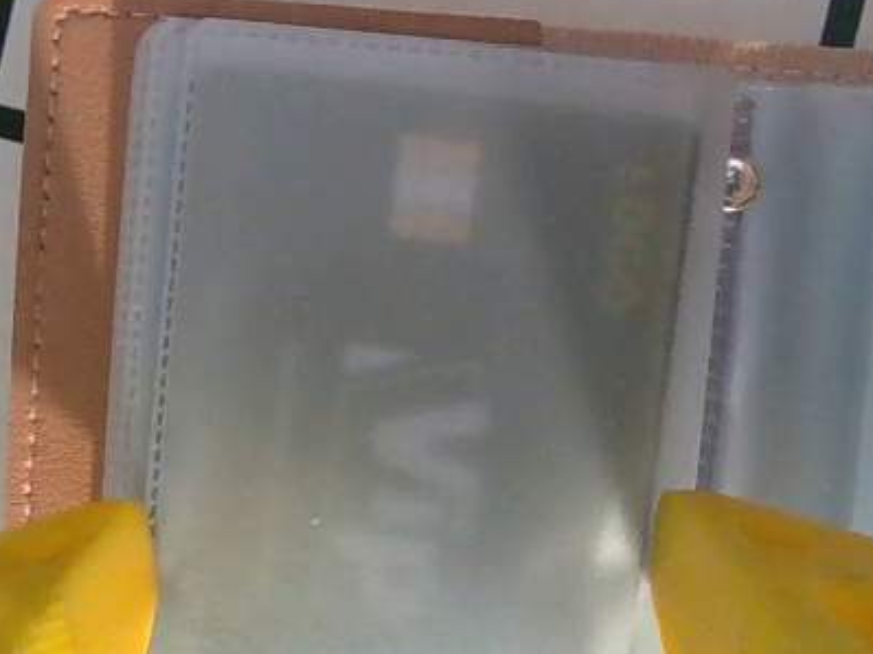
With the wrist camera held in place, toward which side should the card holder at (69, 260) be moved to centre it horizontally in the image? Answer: Right
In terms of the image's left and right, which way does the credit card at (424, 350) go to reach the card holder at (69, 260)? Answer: Left
